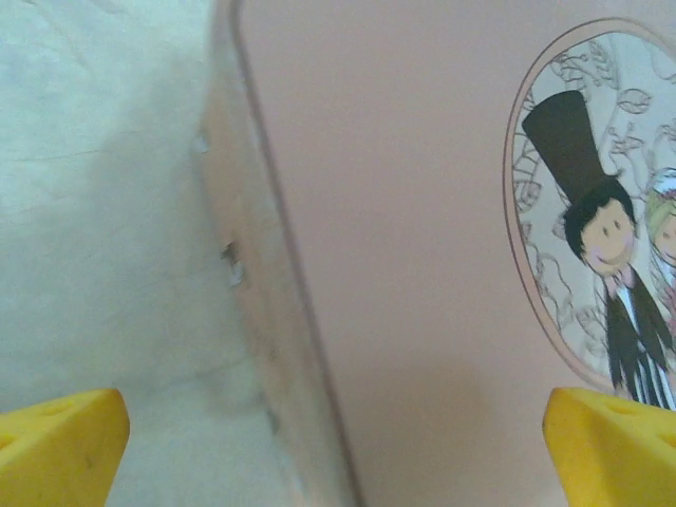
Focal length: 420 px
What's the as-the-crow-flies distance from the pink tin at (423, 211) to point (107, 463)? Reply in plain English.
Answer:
From the pink tin at (423, 211) to point (107, 463) it is 3.5 inches.
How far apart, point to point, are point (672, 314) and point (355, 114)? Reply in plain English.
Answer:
A straight line from point (672, 314) to point (355, 114) would be 4.8 inches long.
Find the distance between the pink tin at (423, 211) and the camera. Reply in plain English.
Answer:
In this image, the depth of the pink tin at (423, 211) is roughly 3.8 inches.
